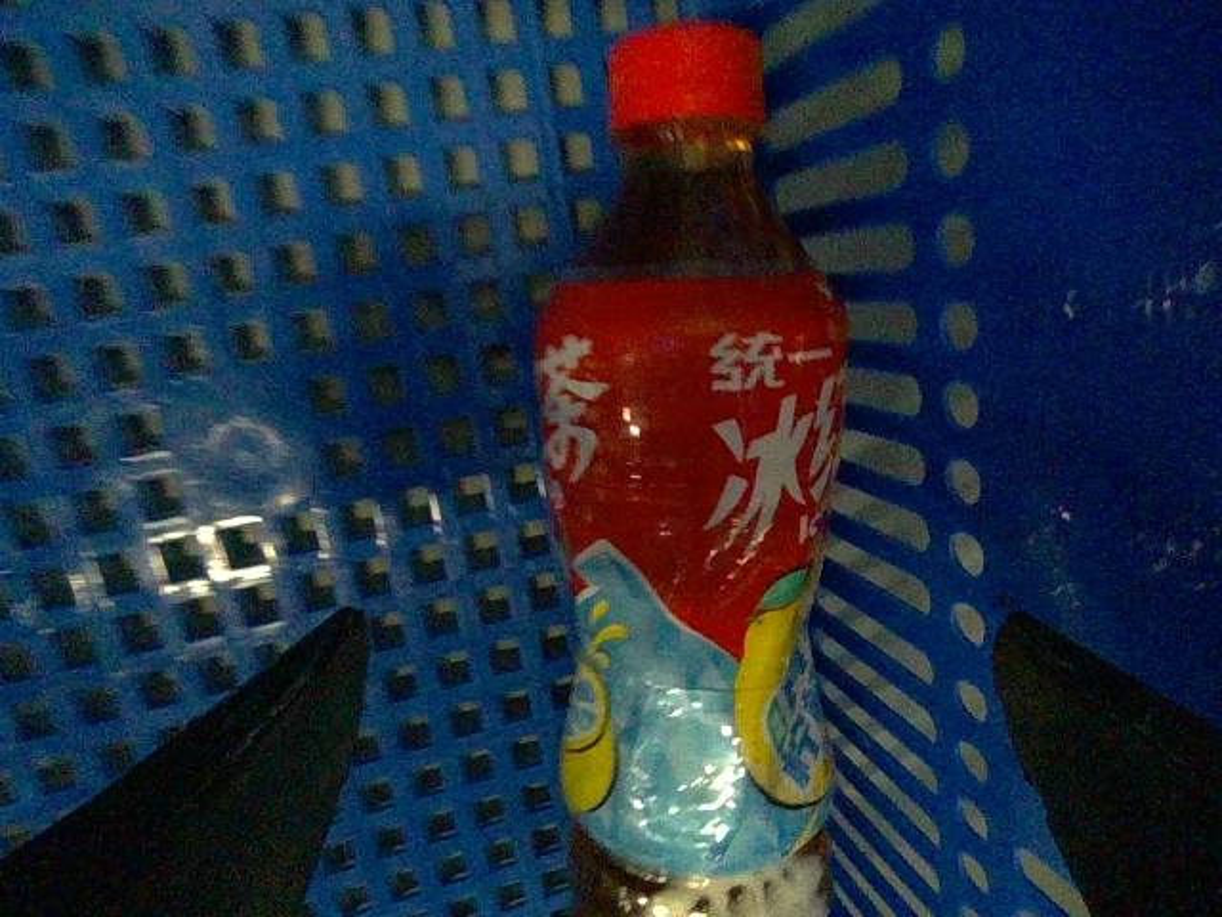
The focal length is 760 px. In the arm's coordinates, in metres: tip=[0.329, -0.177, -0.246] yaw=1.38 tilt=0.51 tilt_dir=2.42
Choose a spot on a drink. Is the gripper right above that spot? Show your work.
Drink: at (692, 478)
Spot straight below the gripper: (580, 557)
Gap right in the image ≈ 0.016 m
Gap up in the image ≈ 0.017 m
Image right, in the arm's axes = (cos(yaw), sin(yaw)) = (cos(1.38), sin(1.38)) = (0.190, 0.982)
Image up, in the arm's axes = (-sin(yaw), cos(yaw)) = (-0.982, 0.190)
Move = gap right × image right + gap up × image up = 0.016 × (0.190, 0.982) + 0.017 × (-0.982, 0.190) = (-0.014, 0.019) m
Target = tip + move = (0.329, -0.177) + (-0.014, 0.019) = (0.315, -0.158) m
Length of the move = √((-0.014)² + 0.019²) = 0.024 m
Lined up (within 0.02 m)? 0.024 ≥ 0.02, so no
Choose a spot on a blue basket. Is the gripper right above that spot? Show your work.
Blue basket: at (228, 383)
Spot straight below the gripper: (580, 557)
Gap right in the image ≈ -0.072 m
Gap up in the image ≈ 0.033 m
Image right, in the arm's axes = (cos(yaw), sin(yaw)) = (cos(1.38), sin(1.38)) = (0.190, 0.982)
Image up, in the arm's axes = (-sin(yaw), cos(yaw)) = (-0.982, 0.190)
Move = gap right × image right + gap up × image up = -0.072 × (0.190, 0.982) + 0.033 × (-0.982, 0.190) = (-0.046, -0.064) m
Target = tip + move = (0.329, -0.177) + (-0.046, -0.064) = (0.283, -0.241) m
Length of the move = √((-0.046)² + (-0.064)²) = 0.079 m
Lined up (within 0.02 m)? 0.079 ≥ 0.02, so no
